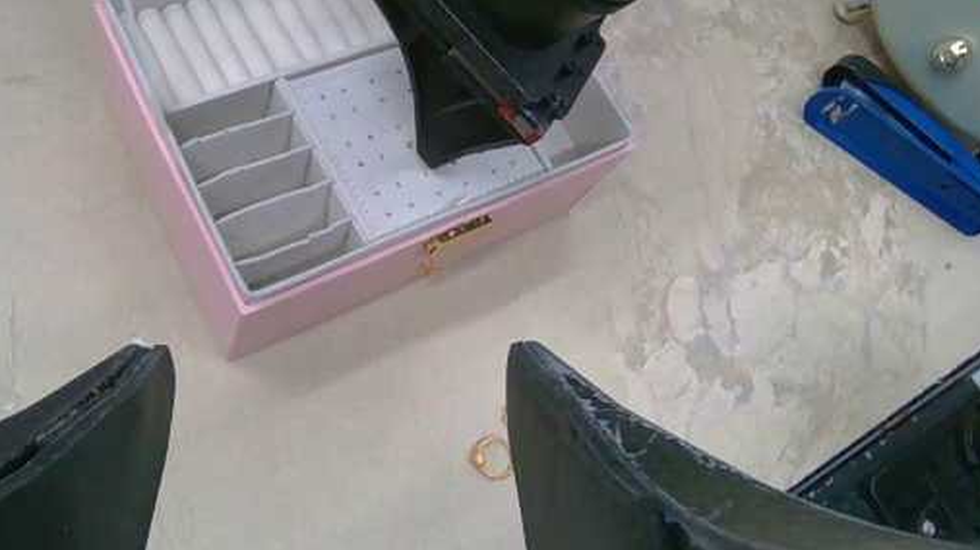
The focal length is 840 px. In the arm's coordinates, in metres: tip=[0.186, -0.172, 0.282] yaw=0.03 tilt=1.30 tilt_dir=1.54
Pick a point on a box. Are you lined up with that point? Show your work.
Box: pixel (250, 62)
Spot straight below the gripper: (224, 532)
Offset right in the image ≈ -0.012 m, ignoring height (the point only appears right of the landing spot because of the viewpoint)
Offset up in the image ≈ 0.211 m
Image right, in the arm's axes = (cos(yaw), sin(yaw)) = (cos(0.03), sin(0.03)) = (1.000, 0.030)
Image up, in the arm's axes = (-sin(yaw), cos(yaw)) = (-0.030, 1.000)
Move = offset right × image right + offset up × image up = -0.012 × (1.000, 0.030) + 0.211 × (-0.030, 1.000) = (-0.018, 0.211) m
Goal = tip + move = (0.186, -0.172) + (-0.018, 0.211) = (0.168, 0.039) m
Distance to move = √((-0.018)² + 0.211²) = 0.212 m
Lined up (within 0.02 m)? 0.212 ≥ 0.02, so no
